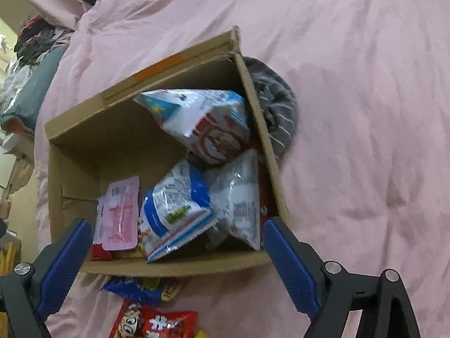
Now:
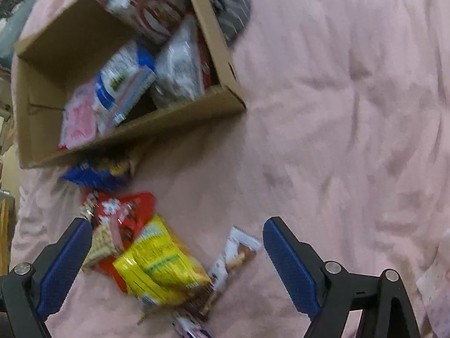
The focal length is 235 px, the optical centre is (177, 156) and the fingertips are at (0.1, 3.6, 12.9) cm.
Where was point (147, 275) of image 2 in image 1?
out of view
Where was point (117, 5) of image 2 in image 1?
[175, 128]
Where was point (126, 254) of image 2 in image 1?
out of view
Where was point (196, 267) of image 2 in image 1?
out of view
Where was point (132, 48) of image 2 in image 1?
[185, 169]
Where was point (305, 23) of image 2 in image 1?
[350, 142]
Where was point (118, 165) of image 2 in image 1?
[170, 292]
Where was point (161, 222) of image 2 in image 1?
out of view
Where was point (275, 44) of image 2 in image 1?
[321, 167]
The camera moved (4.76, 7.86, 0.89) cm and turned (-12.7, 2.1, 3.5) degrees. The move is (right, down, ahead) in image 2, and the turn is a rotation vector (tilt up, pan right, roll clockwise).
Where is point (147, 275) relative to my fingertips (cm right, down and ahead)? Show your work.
In image 1: out of view, so can't triangulate
Depth ≈ 16.4 cm
Right of the camera ≈ -2.3 cm
Down from the camera ≈ 9.2 cm
Offset = (right, down, depth) - fingertips = (-2.3, 9.2, 16.4) - (0.1, 3.6, 12.9) = (-2.4, 5.6, 3.5) cm
If I closed now, would that point be between the fingertips? no
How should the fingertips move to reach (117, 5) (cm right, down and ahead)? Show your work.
In image 1: (175, 128)
Lens distortion: too large to triangulate
Depth ≈ 18.9 cm
Right of the camera ≈ -5.9 cm
Down from the camera ≈ -14.6 cm
Offset = (right, down, depth) - fingertips = (-5.9, -14.6, 18.9) - (0.1, 3.6, 12.9) = (-6.0, -18.2, 6.0) cm
If I closed now, would that point be between the fingertips? no
